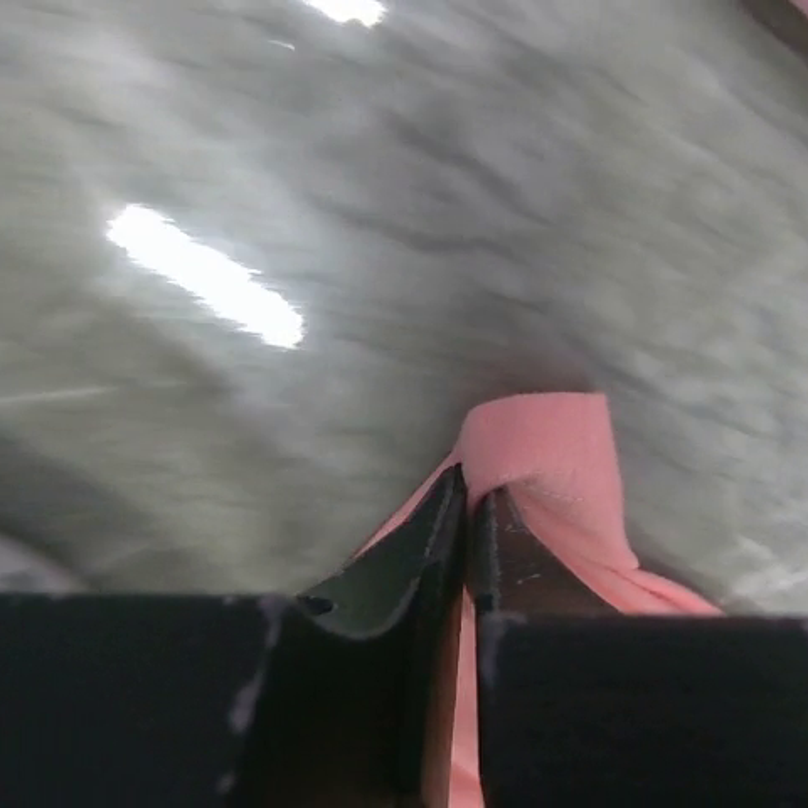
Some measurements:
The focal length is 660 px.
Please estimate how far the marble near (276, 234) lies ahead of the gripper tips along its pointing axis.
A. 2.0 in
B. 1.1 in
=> B.
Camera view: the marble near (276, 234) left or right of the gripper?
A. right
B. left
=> B.
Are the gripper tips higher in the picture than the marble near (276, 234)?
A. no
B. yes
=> A.
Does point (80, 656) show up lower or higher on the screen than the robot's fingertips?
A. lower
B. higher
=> A.
